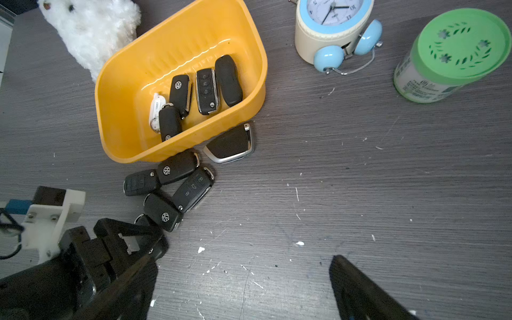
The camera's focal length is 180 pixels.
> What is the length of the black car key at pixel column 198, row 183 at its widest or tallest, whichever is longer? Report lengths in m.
around 0.070 meters
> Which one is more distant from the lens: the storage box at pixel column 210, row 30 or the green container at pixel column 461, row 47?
It's the storage box.
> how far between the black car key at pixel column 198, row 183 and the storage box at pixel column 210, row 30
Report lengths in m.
Estimated: 0.216 meters.
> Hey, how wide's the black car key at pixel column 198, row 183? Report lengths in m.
Something like 0.034 meters.
